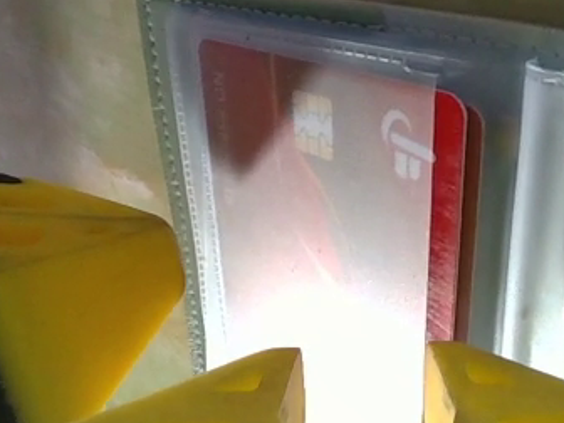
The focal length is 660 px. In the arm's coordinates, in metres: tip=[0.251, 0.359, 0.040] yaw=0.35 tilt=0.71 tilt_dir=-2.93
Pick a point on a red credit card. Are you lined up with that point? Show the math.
Red credit card: at (314, 202)
Where the gripper would land if lowered straight down: (439, 312)
Gap right in the picture ≈ -0.026 m
Gap up in the picture ≈ 0.013 m
Picture right, in the arm's axes = (cos(yaw), sin(yaw)) = (cos(0.35), sin(0.35)) = (0.939, 0.343)
Picture up, in the arm's axes = (-sin(yaw), cos(yaw)) = (-0.343, 0.939)
Move = gap right × picture right + gap up × picture up = -0.026 × (0.939, 0.343) + 0.013 × (-0.343, 0.939) = (-0.029, 0.003) m
Target = tip + move = (0.251, 0.359) + (-0.029, 0.003) = (0.222, 0.362) m
Distance to move = √((-0.029)² + 0.003²) = 0.029 m
Lined up (within 0.02 m)? 0.029 ≥ 0.02, so no
